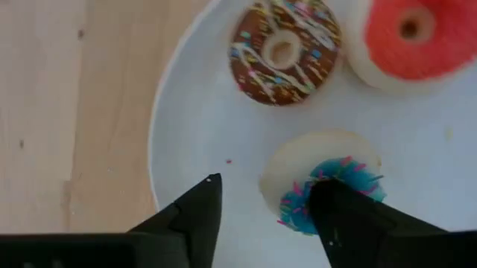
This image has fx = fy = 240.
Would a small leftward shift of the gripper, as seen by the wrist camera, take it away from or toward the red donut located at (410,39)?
away from

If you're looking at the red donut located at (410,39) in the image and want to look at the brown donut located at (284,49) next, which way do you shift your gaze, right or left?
left

